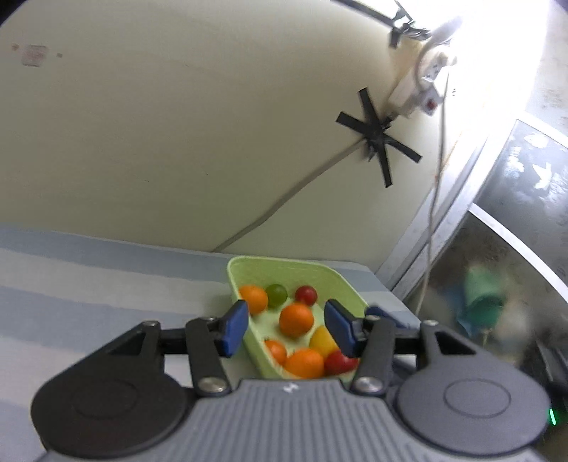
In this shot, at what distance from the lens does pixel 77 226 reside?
0.856 ft

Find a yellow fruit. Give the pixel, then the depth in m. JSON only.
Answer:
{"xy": [321, 339], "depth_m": 0.247}

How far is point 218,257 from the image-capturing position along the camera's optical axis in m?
0.38

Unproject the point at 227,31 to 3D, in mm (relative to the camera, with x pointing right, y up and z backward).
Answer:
(-70, 236, -217)

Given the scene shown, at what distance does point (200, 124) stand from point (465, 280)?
0.61m

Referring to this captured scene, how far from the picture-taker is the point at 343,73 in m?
0.30

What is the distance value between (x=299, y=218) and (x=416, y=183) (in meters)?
0.29

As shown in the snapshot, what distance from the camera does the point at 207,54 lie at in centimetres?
22.6

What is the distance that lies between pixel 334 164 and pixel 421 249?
35.3 cm

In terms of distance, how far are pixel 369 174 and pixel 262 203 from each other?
199 millimetres

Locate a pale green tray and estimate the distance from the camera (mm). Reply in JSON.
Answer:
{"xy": [350, 288], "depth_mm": 347}

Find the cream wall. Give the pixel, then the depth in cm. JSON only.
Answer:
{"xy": [177, 141], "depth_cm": 27.5}

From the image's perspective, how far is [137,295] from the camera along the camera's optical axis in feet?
0.79

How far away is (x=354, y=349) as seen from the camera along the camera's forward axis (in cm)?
9.8

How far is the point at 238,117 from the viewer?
0.954 ft

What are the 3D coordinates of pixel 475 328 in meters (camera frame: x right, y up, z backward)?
(0.432, -0.197, -0.479)

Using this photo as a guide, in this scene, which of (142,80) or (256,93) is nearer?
(142,80)

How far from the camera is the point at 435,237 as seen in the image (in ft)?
1.88

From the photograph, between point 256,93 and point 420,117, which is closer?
point 256,93

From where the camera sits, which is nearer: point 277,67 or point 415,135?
point 277,67
